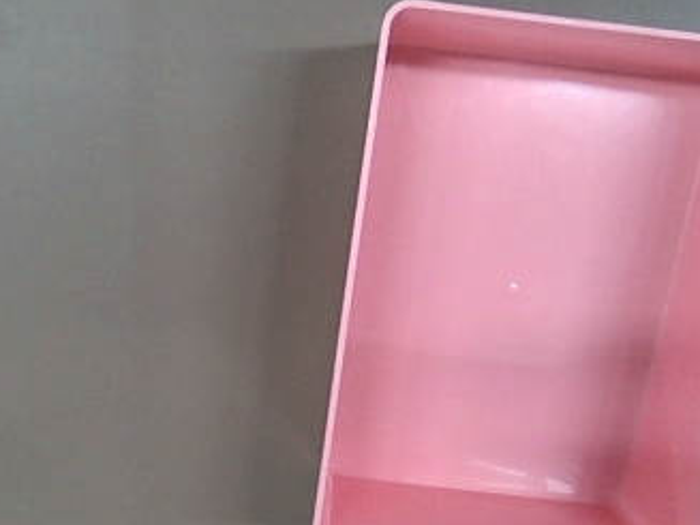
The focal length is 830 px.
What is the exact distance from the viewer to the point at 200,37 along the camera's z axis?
0.545 m

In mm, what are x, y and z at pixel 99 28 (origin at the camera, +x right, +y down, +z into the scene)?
(-162, -150, 538)

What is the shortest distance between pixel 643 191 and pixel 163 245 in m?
0.323

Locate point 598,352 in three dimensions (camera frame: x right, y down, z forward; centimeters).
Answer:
(17.2, 6.4, 59.5)

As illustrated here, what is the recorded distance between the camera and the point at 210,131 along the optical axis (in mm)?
553

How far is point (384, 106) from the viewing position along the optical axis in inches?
22.02

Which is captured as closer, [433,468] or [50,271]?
[50,271]

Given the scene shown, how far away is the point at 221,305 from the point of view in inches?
22.46

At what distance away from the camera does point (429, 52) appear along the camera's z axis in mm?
555

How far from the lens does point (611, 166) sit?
1.893 feet

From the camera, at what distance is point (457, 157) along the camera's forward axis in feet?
1.863

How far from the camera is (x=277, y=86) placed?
0.553 meters

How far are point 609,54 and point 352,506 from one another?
0.324 meters

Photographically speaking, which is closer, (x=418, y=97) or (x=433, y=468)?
(x=418, y=97)

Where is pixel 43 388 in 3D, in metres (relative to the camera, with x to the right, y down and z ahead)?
(-0.219, 0.090, 0.568)

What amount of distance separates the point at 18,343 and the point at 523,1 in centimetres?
40.6

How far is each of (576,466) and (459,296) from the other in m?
0.155

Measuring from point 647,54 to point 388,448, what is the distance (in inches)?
11.86

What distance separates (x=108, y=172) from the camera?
55.1cm

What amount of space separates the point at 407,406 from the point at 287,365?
0.090 metres
